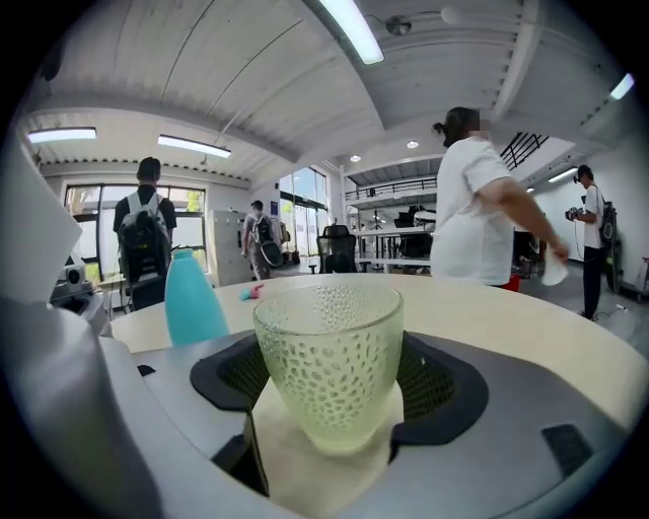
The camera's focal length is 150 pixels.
(1) Depth to the spot at pixel (297, 255), please.
Solution: ~18 feet.
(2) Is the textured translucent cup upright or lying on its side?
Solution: Upright
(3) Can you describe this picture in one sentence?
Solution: A wide-angle view from a gripper shows a textured translucent cup in front of a pale table with a turquoise bottle-like object on it, while several people stand or move about a large white room.
(4) I need to know: is the container @ (193, 300) over 0.2 feet from the camera?
Solution: Yep.
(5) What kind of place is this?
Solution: A large indoor workspace
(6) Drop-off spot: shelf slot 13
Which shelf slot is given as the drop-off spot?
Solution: Slot 13
